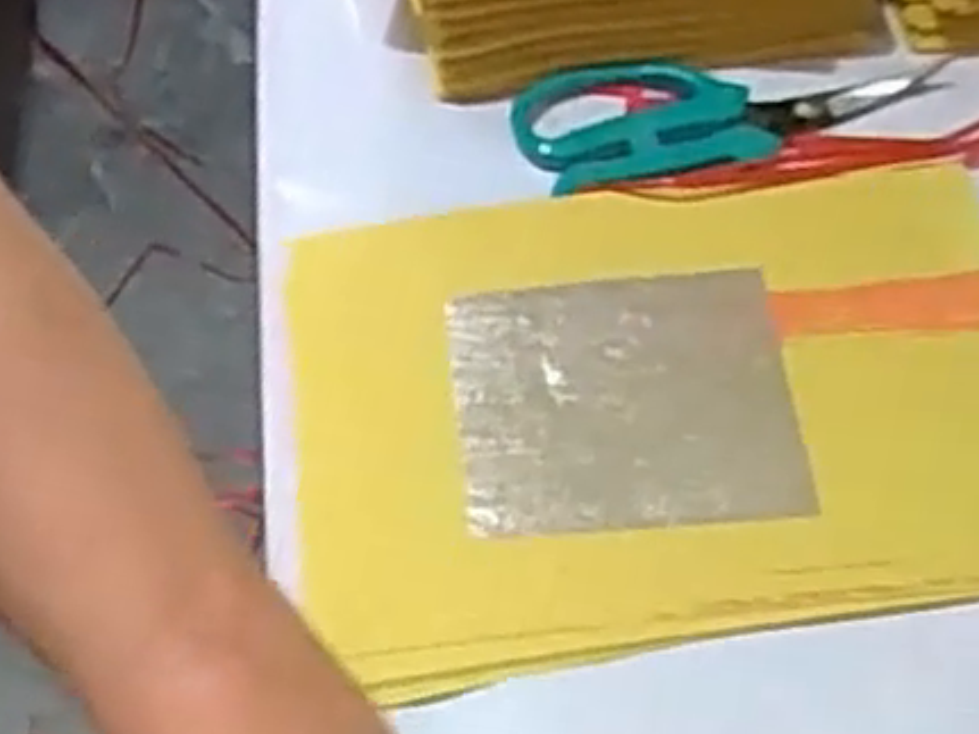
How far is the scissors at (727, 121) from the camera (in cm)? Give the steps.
Opposite edges: (509, 129), (945, 63)
True size across the view ≈ 15.6 cm
Size in the image = √((945 − 509)² + (129 − 63)²) = 441 px
Focal length ≈ 1570 px
Distance = focal length × true size ÷ size in the image = 1570 × 15.6 ÷ 441 = 55.5 cm
